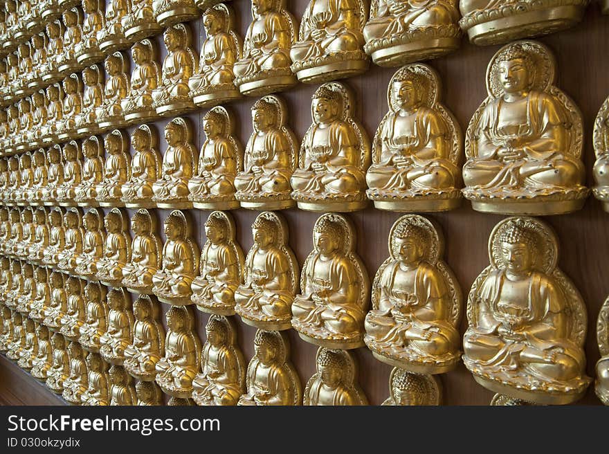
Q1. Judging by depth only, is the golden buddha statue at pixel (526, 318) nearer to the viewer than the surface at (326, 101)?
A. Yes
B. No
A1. A

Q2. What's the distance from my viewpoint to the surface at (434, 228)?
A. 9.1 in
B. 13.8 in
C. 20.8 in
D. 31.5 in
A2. D

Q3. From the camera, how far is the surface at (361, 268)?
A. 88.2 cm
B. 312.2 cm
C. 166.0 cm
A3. A

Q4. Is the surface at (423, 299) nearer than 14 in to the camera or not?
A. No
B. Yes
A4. A

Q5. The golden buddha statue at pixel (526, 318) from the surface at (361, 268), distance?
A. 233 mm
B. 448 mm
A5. A

